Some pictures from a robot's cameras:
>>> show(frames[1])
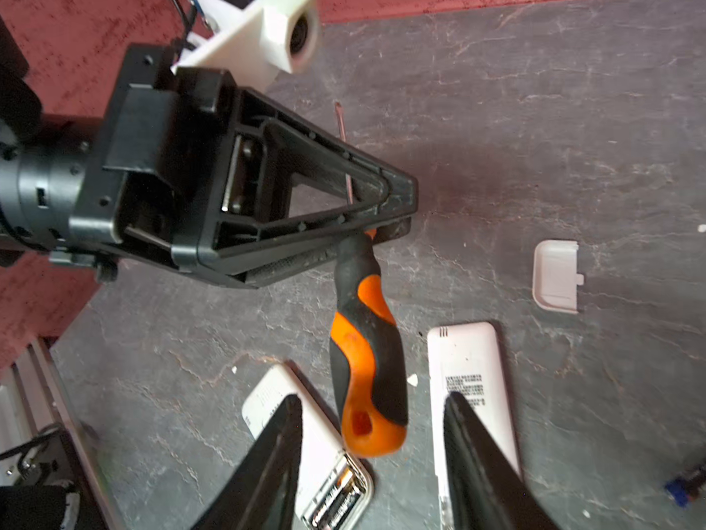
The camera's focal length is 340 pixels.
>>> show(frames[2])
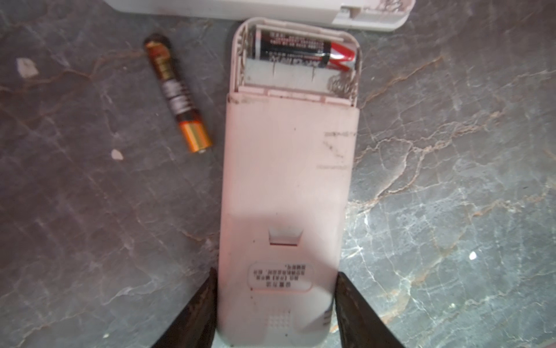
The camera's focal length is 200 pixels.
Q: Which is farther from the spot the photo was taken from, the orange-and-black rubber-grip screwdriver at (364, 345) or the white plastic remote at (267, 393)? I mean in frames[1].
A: white plastic remote
